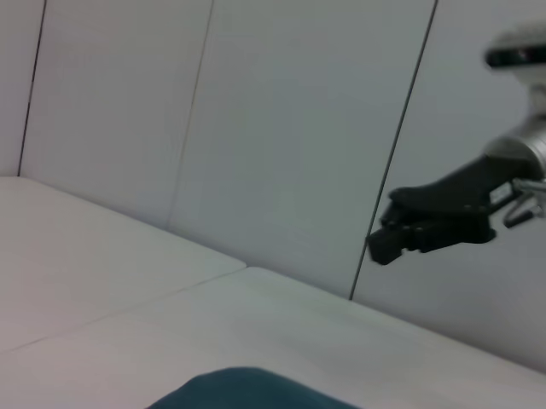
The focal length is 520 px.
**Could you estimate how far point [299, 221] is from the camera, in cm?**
Its depth is about 87.9 cm.

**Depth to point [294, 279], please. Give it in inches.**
Somewhere near 35.1 in.

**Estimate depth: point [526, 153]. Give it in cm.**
47.1 cm.

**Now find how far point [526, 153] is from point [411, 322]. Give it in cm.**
They're about 41.3 cm apart.

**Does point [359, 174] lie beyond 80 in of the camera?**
no

